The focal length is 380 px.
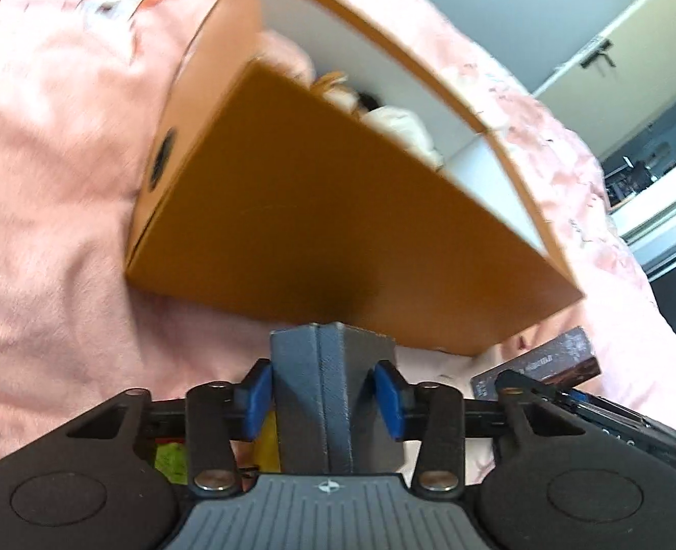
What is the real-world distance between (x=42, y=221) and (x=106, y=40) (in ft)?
0.499

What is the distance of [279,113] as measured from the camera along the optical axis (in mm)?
97

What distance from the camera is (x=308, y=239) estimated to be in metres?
0.146

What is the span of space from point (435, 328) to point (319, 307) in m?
0.093

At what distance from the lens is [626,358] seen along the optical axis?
0.289m

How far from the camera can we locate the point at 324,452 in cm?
12.3

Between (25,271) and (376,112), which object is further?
(376,112)

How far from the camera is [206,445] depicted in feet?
0.235

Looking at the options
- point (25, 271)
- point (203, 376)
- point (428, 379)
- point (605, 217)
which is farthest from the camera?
point (605, 217)

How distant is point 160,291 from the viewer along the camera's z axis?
0.152m

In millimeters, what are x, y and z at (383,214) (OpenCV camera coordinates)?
(17, -23, 140)

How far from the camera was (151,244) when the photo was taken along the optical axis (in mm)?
127

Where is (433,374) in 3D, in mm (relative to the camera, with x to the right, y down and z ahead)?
(73, 76, 279)

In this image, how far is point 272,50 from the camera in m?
0.236

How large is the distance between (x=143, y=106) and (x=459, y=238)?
180 millimetres

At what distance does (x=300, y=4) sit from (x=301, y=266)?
21.4 centimetres

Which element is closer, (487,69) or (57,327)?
(57,327)

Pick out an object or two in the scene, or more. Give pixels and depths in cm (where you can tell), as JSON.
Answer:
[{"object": "dark grey box", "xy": [334, 397], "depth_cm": 12.6}, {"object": "doorway", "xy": [658, 152]}]
